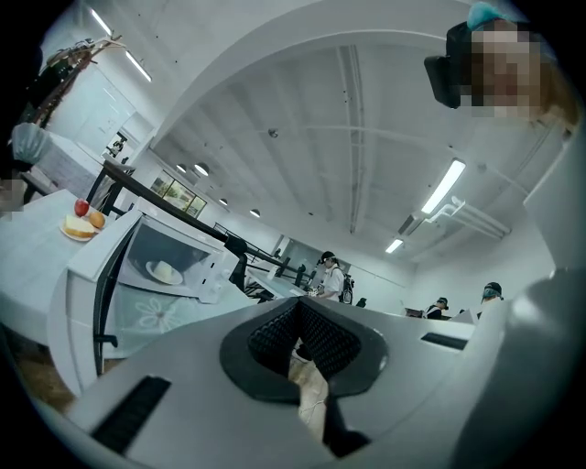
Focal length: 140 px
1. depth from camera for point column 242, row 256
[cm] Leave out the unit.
159.8
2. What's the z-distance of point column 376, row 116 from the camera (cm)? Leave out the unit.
160.8
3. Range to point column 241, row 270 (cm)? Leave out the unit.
154.2
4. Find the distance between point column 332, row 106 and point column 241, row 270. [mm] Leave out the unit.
2980
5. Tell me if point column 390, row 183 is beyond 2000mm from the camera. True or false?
true
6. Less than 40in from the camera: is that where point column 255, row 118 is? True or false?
false
